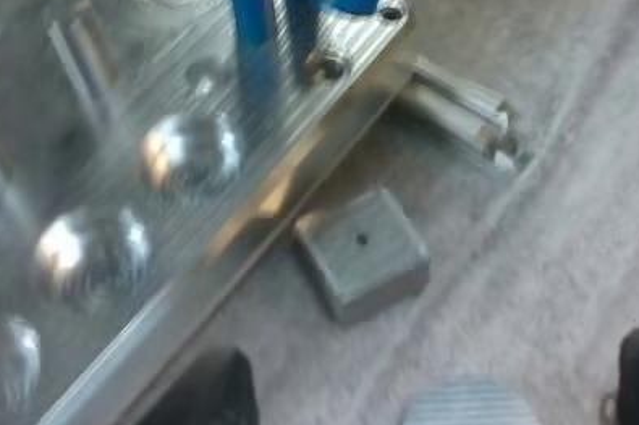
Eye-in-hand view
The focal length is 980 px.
Prompt: Grasp planning: width of the square block @ x=364, y=251?
Response: 4.3 centimetres

Prompt: distance from camera to the square block @ x=364, y=251?
Response: 37.8 centimetres

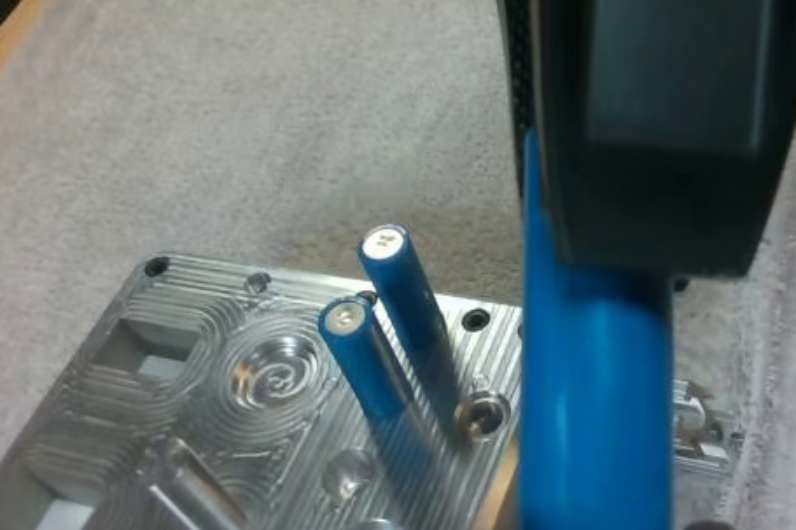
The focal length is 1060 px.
Prompt: Grasp planning: width of the blue cylinder @ x=350, y=329?
Response: 1.7 centimetres

Prompt: distance from camera to the blue cylinder @ x=350, y=329?
Response: 33.1 centimetres

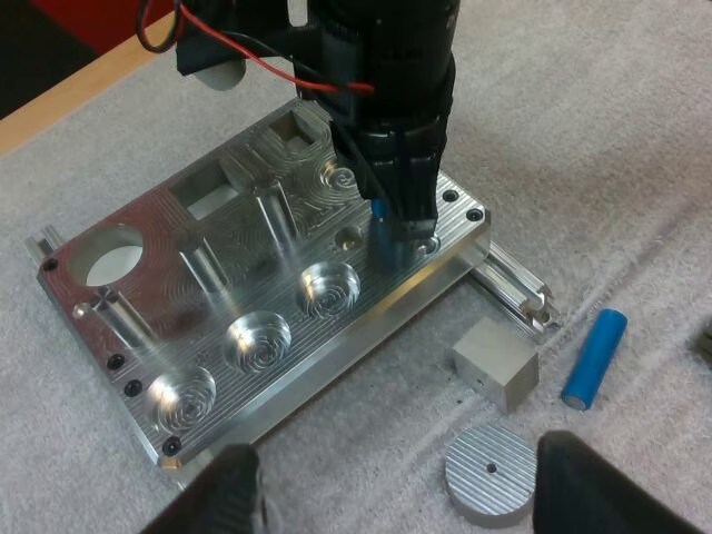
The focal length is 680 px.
Prompt: Grasp planning: width of the metal block @ x=497, y=362?
Response: 5.1 centimetres

Prompt: distance from camera to the metal block @ x=497, y=362?
Response: 38.6 centimetres

